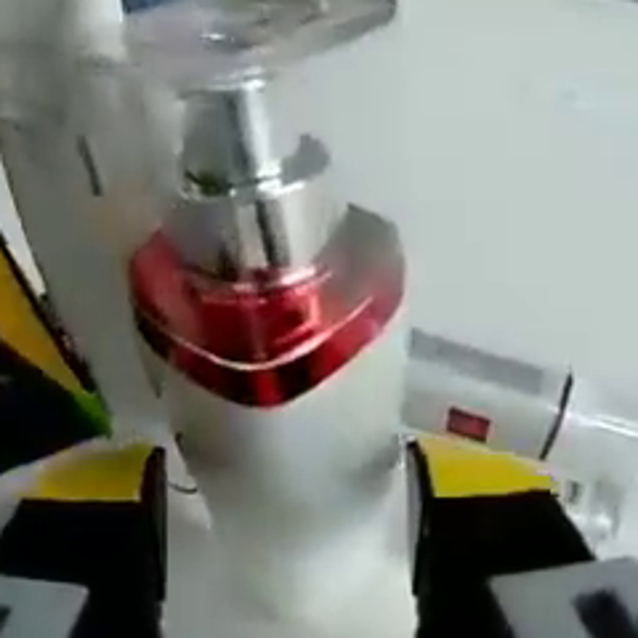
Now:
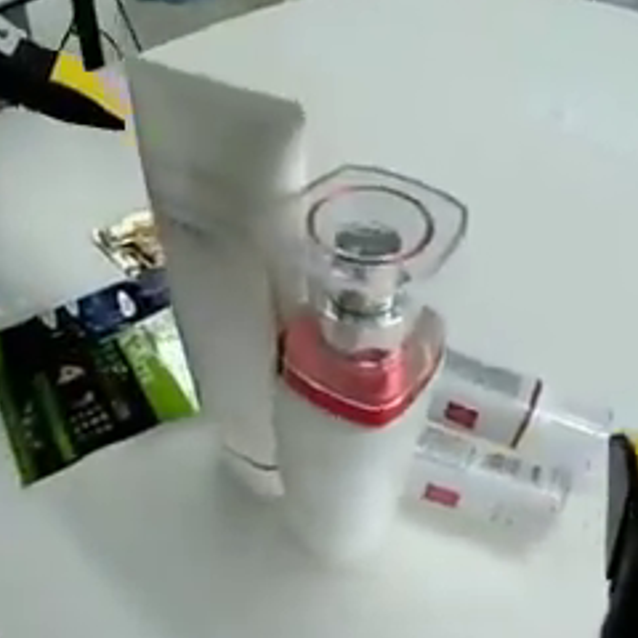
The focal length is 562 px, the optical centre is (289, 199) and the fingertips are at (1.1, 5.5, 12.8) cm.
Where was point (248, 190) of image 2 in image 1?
[61, 45]
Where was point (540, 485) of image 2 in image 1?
[582, 506]
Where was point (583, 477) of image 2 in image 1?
[637, 492]
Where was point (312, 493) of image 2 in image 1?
[230, 520]
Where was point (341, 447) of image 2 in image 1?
[230, 436]
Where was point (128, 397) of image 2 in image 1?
[58, 409]
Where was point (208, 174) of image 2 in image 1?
[34, 43]
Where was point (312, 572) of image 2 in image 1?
[267, 633]
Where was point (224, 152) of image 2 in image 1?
[48, 10]
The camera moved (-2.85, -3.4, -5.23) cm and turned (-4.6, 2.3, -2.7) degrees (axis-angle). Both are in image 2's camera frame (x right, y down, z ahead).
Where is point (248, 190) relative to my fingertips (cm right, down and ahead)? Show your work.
In image 1: (61, 45)
Lens distortion: noticeable, but triangulation still works here
Corrected for the turn = (61, 45) rotated by (4.6, -2.3, 2.7) degrees = (37, -20)
Shift in x = 37 − 248 = -211 px
Pixels from centre = 37 − 289 = -252 px
Depth = (focal length × move right − pixels from centre × move ahead) ÷ shift = (562 × (-2.85) − (-252) × (-5.23)) ÷ (-211) = (-1601.7 − 1317.96) ÷ (-211) = -2919.66 ÷ (-211) = 13.8 cm
Right of the camera = (x − centre x) × depth ÷ focal length = (248 − 289) × 13.8 ÷ 562 = -1.0 cm
Down from the camera = (y − centre y) × depth ÷ focal length = (190 − 199) × 13.8 ÷ 562 = -0.2 cm
From the fingertips = (right, down, depth) − fingertips = (-1.0, -0.2, 13.8) − (1.1, 5.5, 12.8) = (-2.1, -5.7, 1.0) cm
Would the fingertips close on that exact spot? no
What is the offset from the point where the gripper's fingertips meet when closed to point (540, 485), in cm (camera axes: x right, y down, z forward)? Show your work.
In image 1: (582, 506)
Lens distortion: noticeable, but triangulation still works here
Corrected for the turn = (582, 506) rotated by (4.6, -2.3, 2.7) degrees = (530, 457)
Shift in y = 457 − 485 = -28 px
Pixels from centre = 457 − 199 = 258 px
Depth = (focal length × move down − pixels from centre × move ahead) ÷ shift = (562 × (-3.4) − 258 × (-5.23)) ÷ (-28) = (-1910.8 − (-1349.34)) ÷ (-28) = -561.46 ÷ (-28) = 20.1 cm
Right of the camera ≈ 10.8 cm
Down from the camera ≈ 12.3 cm
From the fingertips = (right, down, depth) − fingertips = (10.8, 12.3, 20.1) − (1.1, 5.5, 12.8) = (9.7, 6.8, 7.3) cm
Would the fingertips close on that exact spot? no
